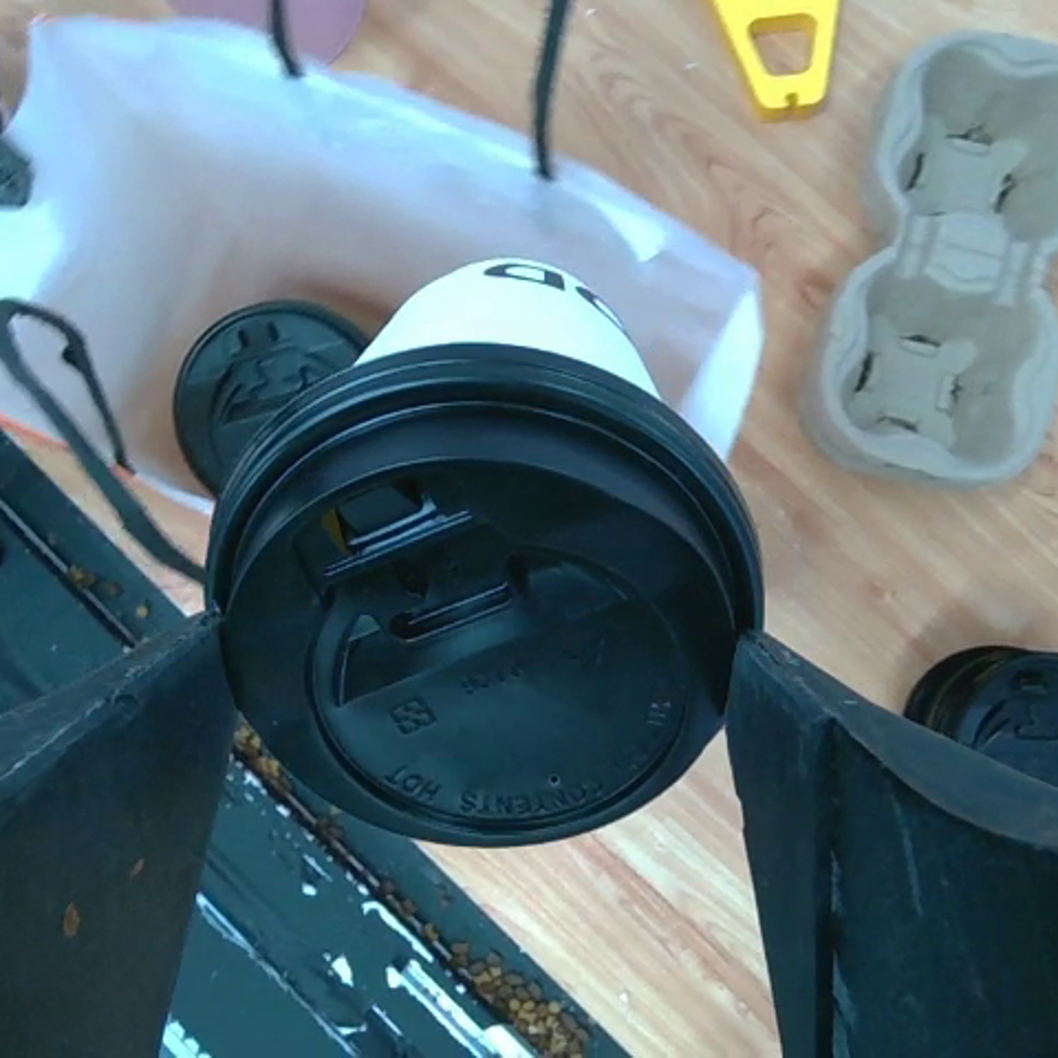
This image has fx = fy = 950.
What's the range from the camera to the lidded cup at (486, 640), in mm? 139 mm
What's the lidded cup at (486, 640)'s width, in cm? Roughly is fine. 8 cm
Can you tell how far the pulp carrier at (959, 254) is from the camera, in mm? 431 mm
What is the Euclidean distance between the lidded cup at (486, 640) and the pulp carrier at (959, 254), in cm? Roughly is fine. 38 cm
